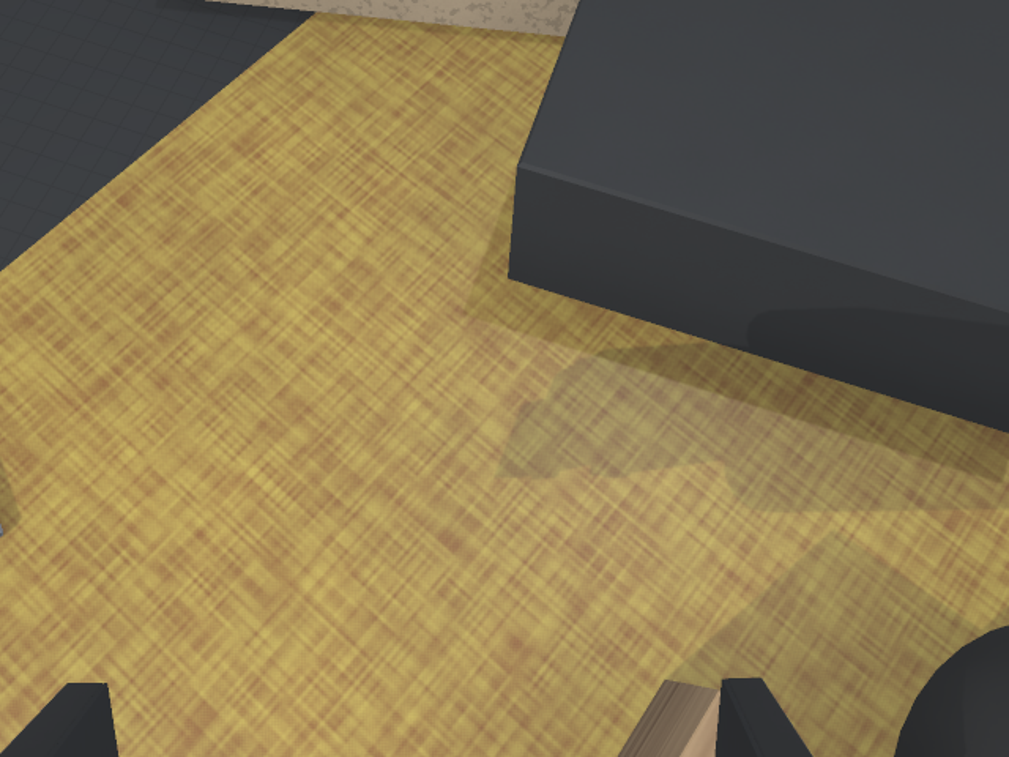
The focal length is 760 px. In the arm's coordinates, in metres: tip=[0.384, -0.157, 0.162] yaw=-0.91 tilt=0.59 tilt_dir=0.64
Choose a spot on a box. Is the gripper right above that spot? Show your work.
Box: at (787, 185)
Going straight down, the gripper lands at: (440, 690)
Offset right in the picture ≈ 0.072 m
Offset up in the picture ≈ 0.100 m
Picture right, in the arm's axes = (cos(yaw), sin(yaw)) = (cos(-0.91), sin(-0.91)) = (0.614, -0.790)
Picture up, in the arm's axes = (-sin(yaw), cos(yaw)) = (0.790, 0.614)
Move = offset right × picture right + offset up × picture up = 0.072 × (0.614, -0.790) + 0.100 × (0.790, 0.614) = (0.123, 0.005) m
Goal = tip + move = (0.384, -0.157) + (0.123, 0.005) = (0.507, -0.152) m
Distance to move = √(0.123² + 0.005²) = 0.123 m
Lined up (within 0.02 m)? 0.123 ≥ 0.02, so no
